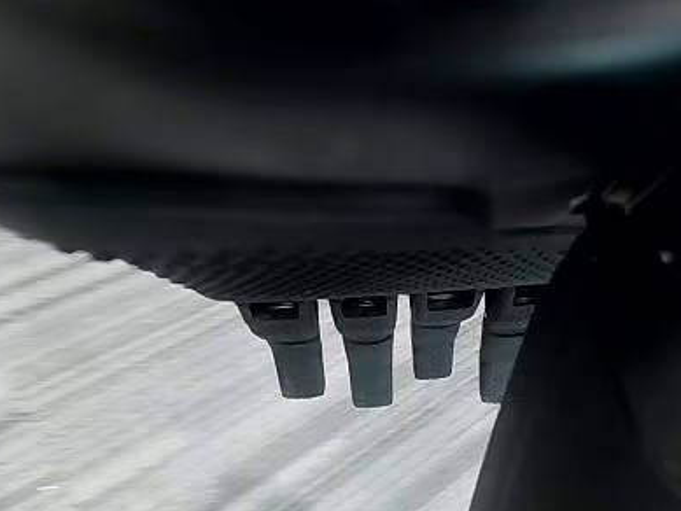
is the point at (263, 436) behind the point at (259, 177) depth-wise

yes

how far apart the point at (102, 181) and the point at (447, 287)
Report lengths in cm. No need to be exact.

5

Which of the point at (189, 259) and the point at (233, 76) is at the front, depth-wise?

point at (233, 76)

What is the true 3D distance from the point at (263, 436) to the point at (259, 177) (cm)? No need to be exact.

54

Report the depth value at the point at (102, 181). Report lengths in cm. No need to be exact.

7

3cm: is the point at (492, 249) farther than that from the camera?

yes

